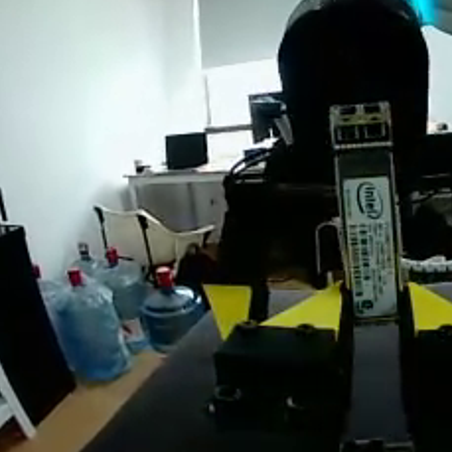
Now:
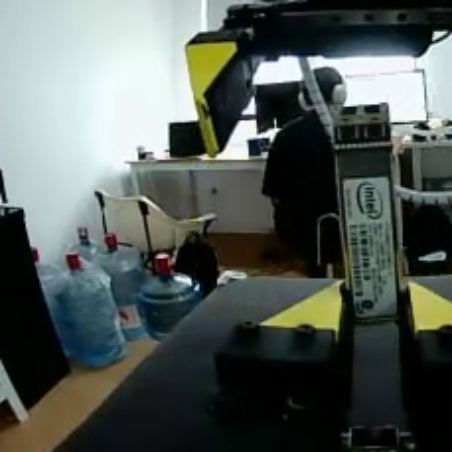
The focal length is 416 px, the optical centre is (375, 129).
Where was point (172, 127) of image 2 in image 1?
[168, 139]
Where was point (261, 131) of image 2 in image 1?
[257, 141]
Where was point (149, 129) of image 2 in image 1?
[145, 142]
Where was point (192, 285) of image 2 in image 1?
[194, 297]
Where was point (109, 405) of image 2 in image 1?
[118, 421]
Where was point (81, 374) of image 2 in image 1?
[87, 388]
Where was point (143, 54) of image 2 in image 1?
[137, 67]
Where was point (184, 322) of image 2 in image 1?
[188, 335]
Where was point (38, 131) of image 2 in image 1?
[35, 148]
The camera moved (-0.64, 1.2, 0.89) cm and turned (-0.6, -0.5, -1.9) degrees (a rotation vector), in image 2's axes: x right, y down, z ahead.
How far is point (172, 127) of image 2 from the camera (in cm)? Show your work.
In image 1: (168, 139)
Lens distortion: too large to triangulate
Depth: about 246.4 cm
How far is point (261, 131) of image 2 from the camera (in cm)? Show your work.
In image 1: (257, 141)
Lens distortion: small
Without the rotation = (257, 141) rotated by (0.6, 0.5, 1.9) degrees = (261, 133)
Disparity in y = 133 - 131 = 2 px, too small to triangulate
Depth: about 269.0 cm
